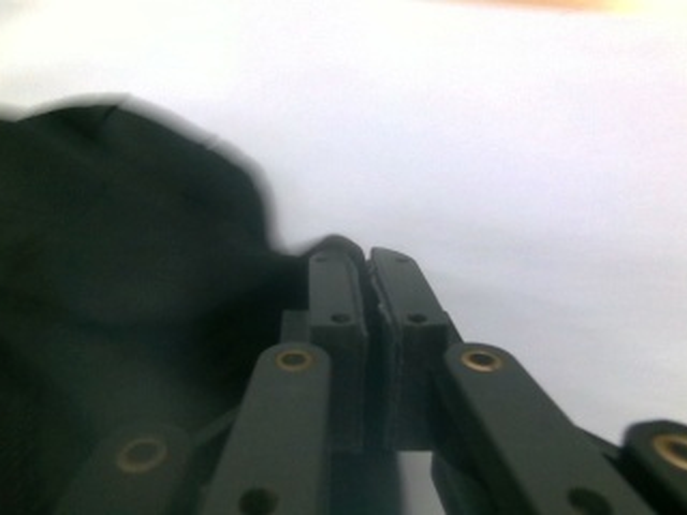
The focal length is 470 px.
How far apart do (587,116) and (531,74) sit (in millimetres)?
42

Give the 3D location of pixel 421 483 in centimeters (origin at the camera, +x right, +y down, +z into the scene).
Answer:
(1.7, 4.9, 10.1)

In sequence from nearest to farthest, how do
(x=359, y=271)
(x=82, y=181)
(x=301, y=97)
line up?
(x=359, y=271) → (x=82, y=181) → (x=301, y=97)

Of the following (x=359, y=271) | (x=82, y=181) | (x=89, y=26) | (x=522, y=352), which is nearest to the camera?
(x=359, y=271)

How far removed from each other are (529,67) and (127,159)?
0.20m

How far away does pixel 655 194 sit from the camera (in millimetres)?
181

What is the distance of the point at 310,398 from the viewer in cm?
6.3

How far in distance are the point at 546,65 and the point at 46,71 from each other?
1.022 feet

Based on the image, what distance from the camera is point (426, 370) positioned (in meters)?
0.08

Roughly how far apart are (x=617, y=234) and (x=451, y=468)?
0.450ft

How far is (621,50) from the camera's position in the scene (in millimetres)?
246

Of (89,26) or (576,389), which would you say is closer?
(576,389)

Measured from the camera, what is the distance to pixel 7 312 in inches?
6.22

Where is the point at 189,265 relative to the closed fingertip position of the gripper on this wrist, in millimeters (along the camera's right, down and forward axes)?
(-58, -4, 52)

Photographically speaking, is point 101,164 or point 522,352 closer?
point 522,352

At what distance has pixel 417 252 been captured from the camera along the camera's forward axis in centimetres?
17.5

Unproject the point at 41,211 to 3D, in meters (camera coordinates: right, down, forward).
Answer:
(-0.123, -0.019, 0.182)

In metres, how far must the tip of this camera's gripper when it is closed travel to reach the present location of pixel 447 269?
0.07

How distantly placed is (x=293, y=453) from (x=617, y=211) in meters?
0.17

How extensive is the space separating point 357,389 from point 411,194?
128mm

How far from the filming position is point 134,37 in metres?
0.32

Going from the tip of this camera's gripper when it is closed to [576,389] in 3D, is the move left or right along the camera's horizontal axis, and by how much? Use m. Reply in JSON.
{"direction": "right", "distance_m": 0.065}

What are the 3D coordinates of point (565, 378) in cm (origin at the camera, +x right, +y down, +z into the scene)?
(6.5, 3.6, 14.0)

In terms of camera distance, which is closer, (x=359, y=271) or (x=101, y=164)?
(x=359, y=271)

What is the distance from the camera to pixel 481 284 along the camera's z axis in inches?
6.44

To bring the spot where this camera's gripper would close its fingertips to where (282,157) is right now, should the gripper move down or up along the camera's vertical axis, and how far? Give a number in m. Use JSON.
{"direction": "up", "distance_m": 0.053}

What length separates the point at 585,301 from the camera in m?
0.15
